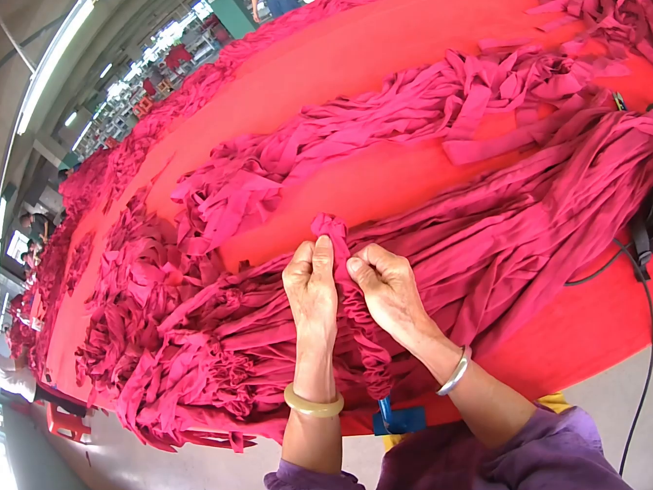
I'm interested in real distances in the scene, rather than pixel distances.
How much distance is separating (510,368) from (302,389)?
9.94 inches

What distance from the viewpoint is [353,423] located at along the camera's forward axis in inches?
14.40

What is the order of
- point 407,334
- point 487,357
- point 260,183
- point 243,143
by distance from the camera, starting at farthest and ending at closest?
point 243,143, point 260,183, point 487,357, point 407,334

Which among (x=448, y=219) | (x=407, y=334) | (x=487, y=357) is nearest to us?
(x=407, y=334)

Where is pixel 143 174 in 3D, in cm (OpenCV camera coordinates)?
(-103.2, -38.4, 142.7)

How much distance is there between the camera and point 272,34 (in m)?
1.405

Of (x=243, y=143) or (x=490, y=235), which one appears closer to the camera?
(x=490, y=235)

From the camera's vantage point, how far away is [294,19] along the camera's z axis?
1336 mm

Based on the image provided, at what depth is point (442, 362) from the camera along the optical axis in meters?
0.259

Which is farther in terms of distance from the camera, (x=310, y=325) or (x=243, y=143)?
(x=243, y=143)

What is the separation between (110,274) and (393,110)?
1089 mm

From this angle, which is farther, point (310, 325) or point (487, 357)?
point (487, 357)

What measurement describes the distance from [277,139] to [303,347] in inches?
21.55

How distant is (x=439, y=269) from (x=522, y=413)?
205 millimetres

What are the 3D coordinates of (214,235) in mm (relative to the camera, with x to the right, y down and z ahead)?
(-254, -21, 651)

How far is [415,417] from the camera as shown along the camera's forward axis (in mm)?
366

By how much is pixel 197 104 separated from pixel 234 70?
299mm

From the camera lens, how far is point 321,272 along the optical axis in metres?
0.297

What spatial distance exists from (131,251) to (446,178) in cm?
97.8

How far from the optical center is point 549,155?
1.115 ft

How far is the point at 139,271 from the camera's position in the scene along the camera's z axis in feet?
2.267

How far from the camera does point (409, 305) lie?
27.0 cm

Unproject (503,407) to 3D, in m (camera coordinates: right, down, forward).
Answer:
(0.172, 0.164, 0.228)
